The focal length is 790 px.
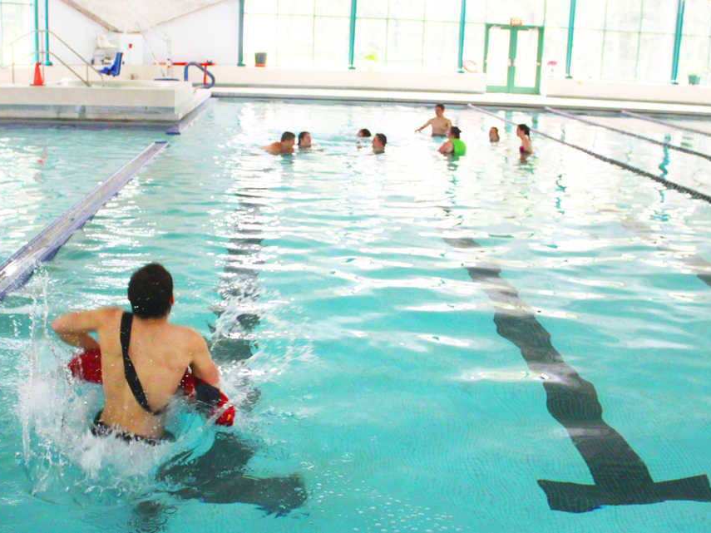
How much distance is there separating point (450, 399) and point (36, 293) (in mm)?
2483

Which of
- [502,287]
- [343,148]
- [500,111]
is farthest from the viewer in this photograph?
[500,111]

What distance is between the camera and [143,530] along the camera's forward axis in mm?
2336

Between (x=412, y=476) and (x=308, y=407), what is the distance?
0.65m

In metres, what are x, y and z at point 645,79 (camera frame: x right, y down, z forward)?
(16.90, -10.90, 46.22)

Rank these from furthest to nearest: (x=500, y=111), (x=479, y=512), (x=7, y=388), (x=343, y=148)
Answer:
(x=500, y=111), (x=343, y=148), (x=7, y=388), (x=479, y=512)

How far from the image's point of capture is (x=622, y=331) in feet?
13.5

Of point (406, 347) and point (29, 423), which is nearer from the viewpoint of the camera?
point (29, 423)

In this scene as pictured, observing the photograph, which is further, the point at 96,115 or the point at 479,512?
the point at 96,115

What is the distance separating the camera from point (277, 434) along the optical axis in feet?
9.65

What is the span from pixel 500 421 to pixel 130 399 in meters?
1.42

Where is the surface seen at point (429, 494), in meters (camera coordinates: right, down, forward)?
(0.24, 0.74, 2.57)

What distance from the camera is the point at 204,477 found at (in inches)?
103

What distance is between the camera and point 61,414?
114 inches

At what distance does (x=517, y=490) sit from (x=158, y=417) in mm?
1211

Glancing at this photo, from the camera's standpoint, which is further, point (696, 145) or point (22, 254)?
point (696, 145)

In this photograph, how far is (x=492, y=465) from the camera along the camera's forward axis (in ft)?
9.07

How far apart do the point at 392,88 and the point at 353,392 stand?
21307mm

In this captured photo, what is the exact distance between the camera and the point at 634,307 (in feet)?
14.8

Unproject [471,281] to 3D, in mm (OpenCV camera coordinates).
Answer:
(720, 93, 4899)

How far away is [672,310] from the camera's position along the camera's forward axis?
176 inches

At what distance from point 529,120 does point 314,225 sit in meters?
11.8

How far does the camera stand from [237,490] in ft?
8.39
